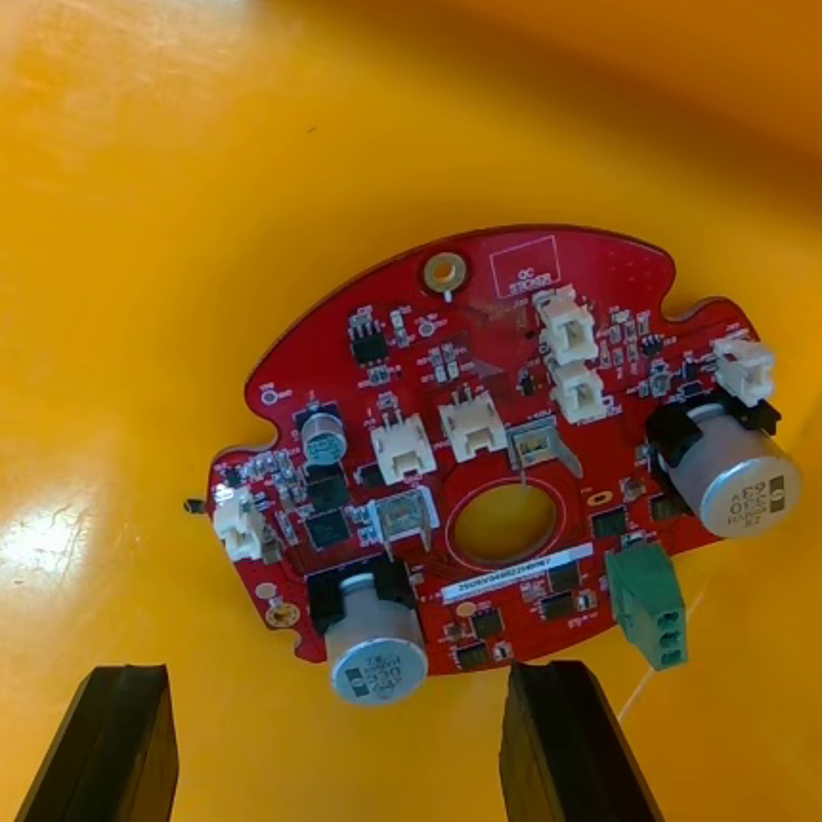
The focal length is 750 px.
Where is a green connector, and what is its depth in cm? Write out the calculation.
Location: (648, 601)
Endpoints: (637, 545), (659, 669)
Size in pixels = sqrt((659 - 637)^2 + (669 - 545)^2) = 126 px
True size ≈ 2.1 cm
Depth = focal length * true size / size in pixels = 750 * 2.1 / 126 = 12.5 cm
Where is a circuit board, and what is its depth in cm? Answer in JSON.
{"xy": [390, 410], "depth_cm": 11.4}
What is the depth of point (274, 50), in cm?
10.8
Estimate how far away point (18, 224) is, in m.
0.114
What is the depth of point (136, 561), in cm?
13.6
